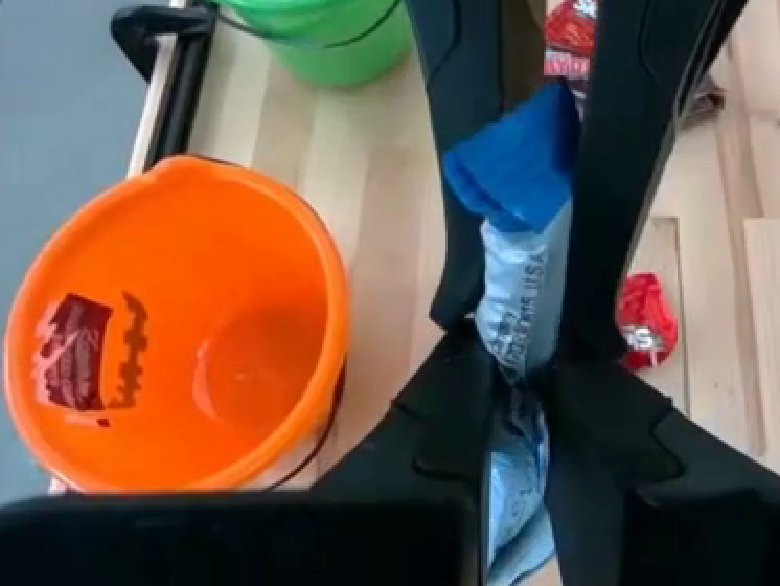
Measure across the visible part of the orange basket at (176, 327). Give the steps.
Physical span ≈ 16.7 cm
Opposite edges: (9, 324), (346, 324)
Apparent span = 346 − 9 = 337 px
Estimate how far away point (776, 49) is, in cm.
50.3
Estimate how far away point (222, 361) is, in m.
0.437
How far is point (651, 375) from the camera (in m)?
0.424
